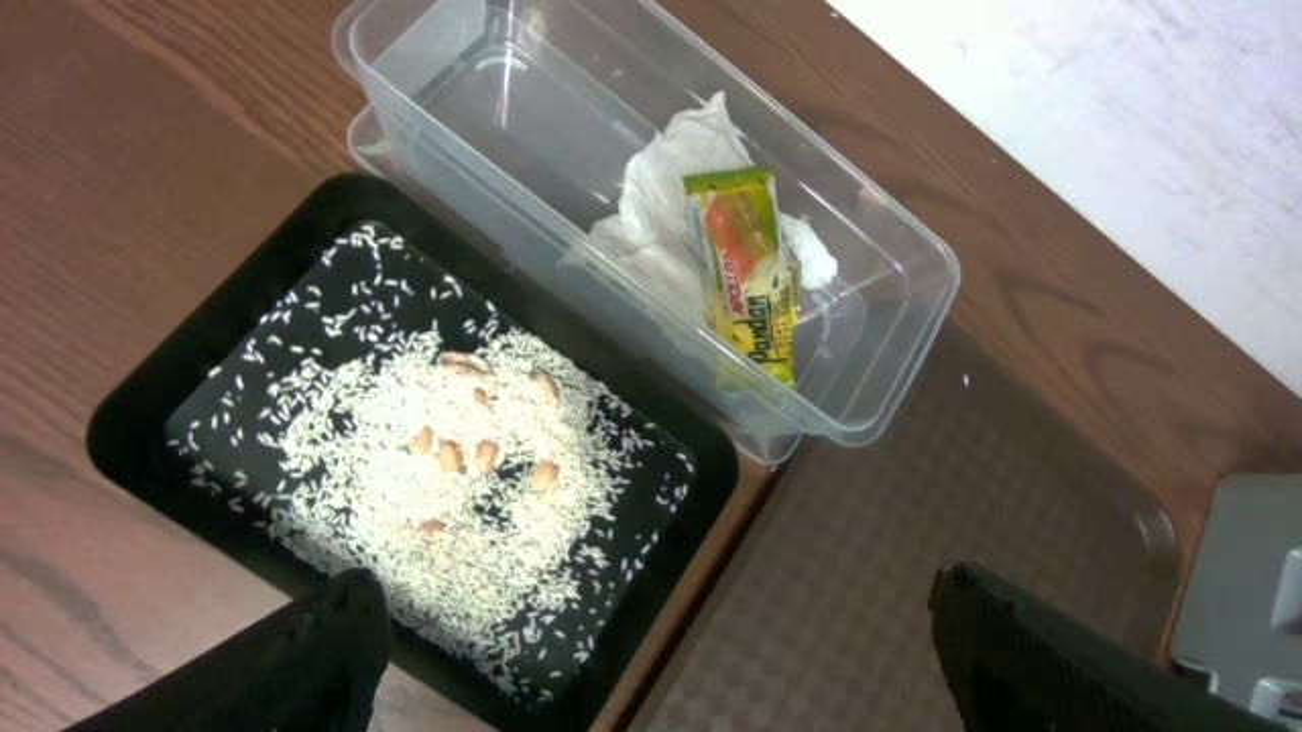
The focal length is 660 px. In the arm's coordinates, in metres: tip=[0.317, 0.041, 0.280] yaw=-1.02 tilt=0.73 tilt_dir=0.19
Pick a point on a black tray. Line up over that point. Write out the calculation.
Black tray: at (165, 395)
Spot straight below the gripper: (494, 537)
Gap right in the image ≈ -0.166 m
Gap up in the image ≈ 0.068 m
Image right, in the arm's axes = (cos(yaw), sin(yaw)) = (cos(-1.02), sin(-1.02)) = (0.523, -0.852)
Image up, in the arm's axes = (-sin(yaw), cos(yaw)) = (0.852, 0.523)
Move = gap right × image right + gap up × image up = -0.166 × (0.523, -0.852) + 0.068 × (0.852, 0.523) = (-0.029, 0.177) m
New position = tip + move = (0.317, 0.041) + (-0.029, 0.177) = (0.288, 0.218) m
Distance to move = √((-0.029)² + 0.177²) = 0.179 m
Already lined up (within 0.02 m)? 0.179 ≥ 0.02, so no
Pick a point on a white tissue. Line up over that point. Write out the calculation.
White tissue: at (639, 236)
Spot straight below the gripper: (494, 537)
Gap right in the image ≈ 0.074 m
Gap up in the image ≈ 0.179 m
Image right, in the arm's axes = (cos(yaw), sin(yaw)) = (cos(-1.02), sin(-1.02)) = (0.523, -0.852)
Image up, in the arm's axes = (-sin(yaw), cos(yaw)) = (0.852, 0.523)
Move = gap right × image right + gap up × image up = 0.074 × (0.523, -0.852) + 0.179 × (0.852, 0.523) = (0.191, 0.031) m
New position = tip + move = (0.317, 0.041) + (0.191, 0.031) = (0.508, 0.072) m
Distance to move = √(0.191² + 0.031²) = 0.193 m
Already lined up (within 0.02 m)? 0.193 ≥ 0.02, so no
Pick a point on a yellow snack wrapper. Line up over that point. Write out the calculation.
Yellow snack wrapper: at (753, 267)
Spot straight below the gripper: (494, 537)
Gap right in the image ≈ 0.137 m
Gap up in the image ≈ 0.159 m
Image right, in the arm's axes = (cos(yaw), sin(yaw)) = (cos(-1.02), sin(-1.02)) = (0.523, -0.852)
Image up, in the arm's axes = (-sin(yaw), cos(yaw)) = (0.852, 0.523)
Move = gap right × image right + gap up × image up = 0.137 × (0.523, -0.852) + 0.159 × (0.852, 0.523) = (0.207, -0.034) m
New position = tip + move = (0.317, 0.041) + (0.207, -0.034) = (0.524, 0.007) m
Distance to move = √(0.207² + (-0.034)²) = 0.210 m
Already lined up (within 0.02 m)? 0.210 ≥ 0.02, so no
